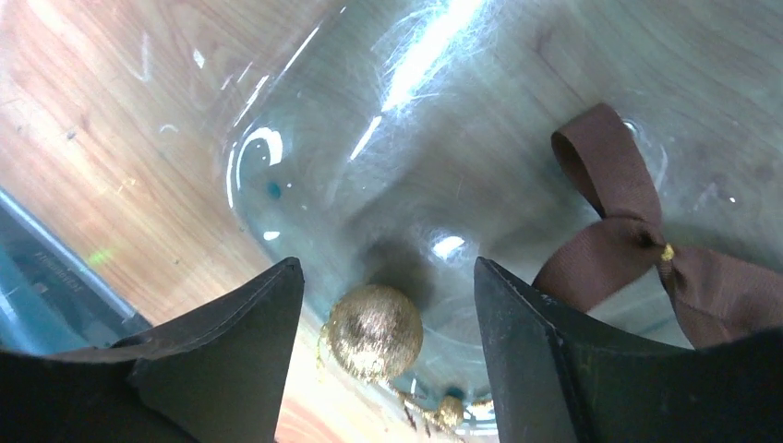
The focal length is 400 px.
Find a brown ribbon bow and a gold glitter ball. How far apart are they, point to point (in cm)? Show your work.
Brown ribbon bow: at (724, 290), depth ≈ 12.0 cm
Gold glitter ball: at (373, 325), depth ≈ 15.0 cm
Difference across the image ≈ 11.0 cm
Depth difference = 15.0 − 12.0 = 3.0 cm
Total distance = √(difference across the image² + depth difference²) = √(11.0² + 3.0²) = 11.4 cm
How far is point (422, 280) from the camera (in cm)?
17.1
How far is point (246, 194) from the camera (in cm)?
18.0
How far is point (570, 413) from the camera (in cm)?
6.9
